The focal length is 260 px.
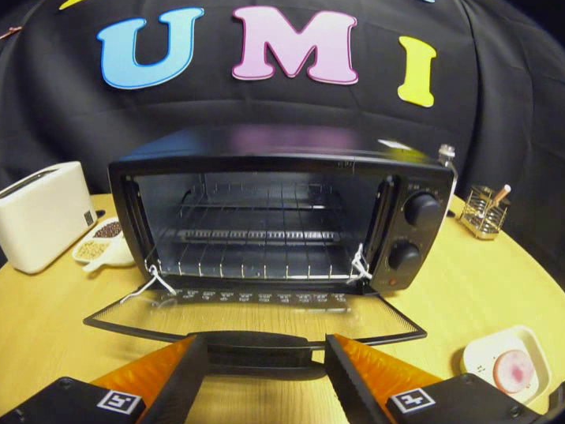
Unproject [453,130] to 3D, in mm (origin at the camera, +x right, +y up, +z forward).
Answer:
(620, 353, 744)

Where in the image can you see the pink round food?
(513, 369)

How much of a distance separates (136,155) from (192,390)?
225mm

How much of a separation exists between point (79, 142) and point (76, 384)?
821mm

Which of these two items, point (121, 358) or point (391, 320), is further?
point (391, 320)

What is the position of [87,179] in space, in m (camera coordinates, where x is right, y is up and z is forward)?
(-0.604, 0.135, 0.641)

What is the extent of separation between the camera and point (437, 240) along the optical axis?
43.9 cm

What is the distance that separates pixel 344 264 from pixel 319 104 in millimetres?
545

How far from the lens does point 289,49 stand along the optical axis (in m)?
0.571

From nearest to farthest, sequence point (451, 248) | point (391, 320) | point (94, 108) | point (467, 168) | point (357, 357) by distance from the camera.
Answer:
point (357, 357)
point (391, 320)
point (451, 248)
point (94, 108)
point (467, 168)

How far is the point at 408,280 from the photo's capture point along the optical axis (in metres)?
0.283

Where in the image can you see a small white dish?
(488, 351)

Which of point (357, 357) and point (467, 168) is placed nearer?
point (357, 357)

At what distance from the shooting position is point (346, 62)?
60.4 centimetres

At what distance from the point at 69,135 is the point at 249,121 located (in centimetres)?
56.6

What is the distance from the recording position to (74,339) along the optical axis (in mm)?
197

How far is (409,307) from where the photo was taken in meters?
0.283

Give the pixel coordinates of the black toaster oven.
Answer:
(280, 210)

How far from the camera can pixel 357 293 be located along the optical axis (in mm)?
296

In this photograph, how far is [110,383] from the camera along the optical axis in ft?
0.211

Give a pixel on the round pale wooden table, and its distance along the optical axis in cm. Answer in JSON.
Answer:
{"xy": [463, 289], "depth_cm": 30.6}
